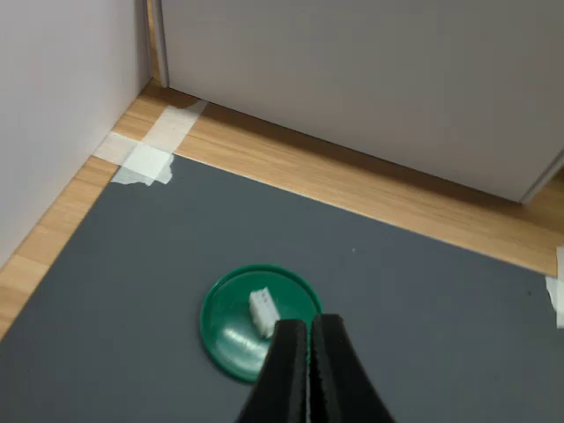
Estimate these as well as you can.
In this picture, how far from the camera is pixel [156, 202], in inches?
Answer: Approximately 16.5 inches.
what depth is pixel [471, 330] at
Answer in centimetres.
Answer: Approximately 38.9 centimetres.
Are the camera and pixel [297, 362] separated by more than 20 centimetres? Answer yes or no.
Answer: No.
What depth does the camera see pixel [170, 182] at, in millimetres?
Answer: Approximately 432 millimetres.
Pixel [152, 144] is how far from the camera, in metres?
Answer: Approximately 0.453 metres.
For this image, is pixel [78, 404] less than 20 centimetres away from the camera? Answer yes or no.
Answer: No.
